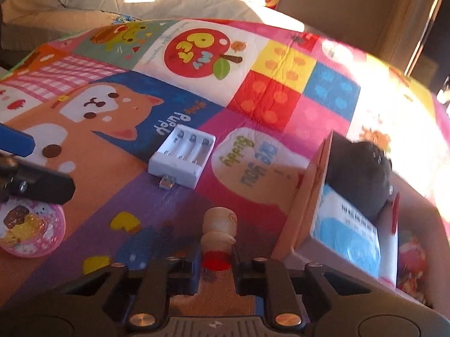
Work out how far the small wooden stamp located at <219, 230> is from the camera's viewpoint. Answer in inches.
5.6 inches
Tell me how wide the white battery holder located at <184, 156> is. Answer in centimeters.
5.0 centimeters
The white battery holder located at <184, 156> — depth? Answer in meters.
0.250 meters
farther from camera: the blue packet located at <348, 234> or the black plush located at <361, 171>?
the black plush
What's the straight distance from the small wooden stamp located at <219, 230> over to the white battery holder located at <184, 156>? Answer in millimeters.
127 millimeters
